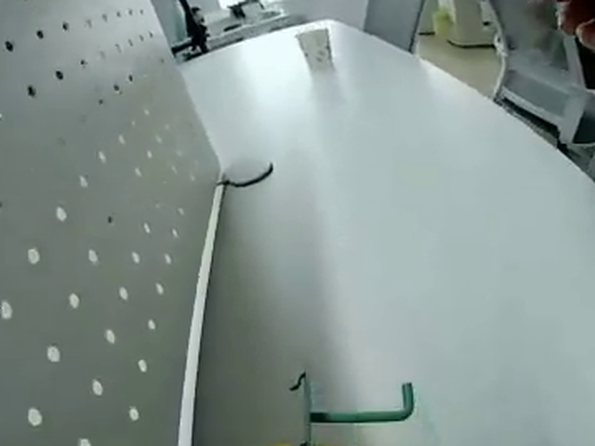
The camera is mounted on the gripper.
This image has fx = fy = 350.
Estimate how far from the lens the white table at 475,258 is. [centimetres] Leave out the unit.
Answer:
20.7
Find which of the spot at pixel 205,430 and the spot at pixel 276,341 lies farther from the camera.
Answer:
spot at pixel 276,341
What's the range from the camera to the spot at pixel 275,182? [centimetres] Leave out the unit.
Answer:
34.6
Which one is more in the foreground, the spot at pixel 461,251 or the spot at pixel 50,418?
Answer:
spot at pixel 50,418
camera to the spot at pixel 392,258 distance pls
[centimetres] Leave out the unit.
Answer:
22.7
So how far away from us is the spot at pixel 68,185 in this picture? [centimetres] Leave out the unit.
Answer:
12.9
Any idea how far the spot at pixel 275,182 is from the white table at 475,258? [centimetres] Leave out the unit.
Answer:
20.5
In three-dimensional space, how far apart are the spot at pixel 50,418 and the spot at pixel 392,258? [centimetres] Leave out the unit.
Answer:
21.1
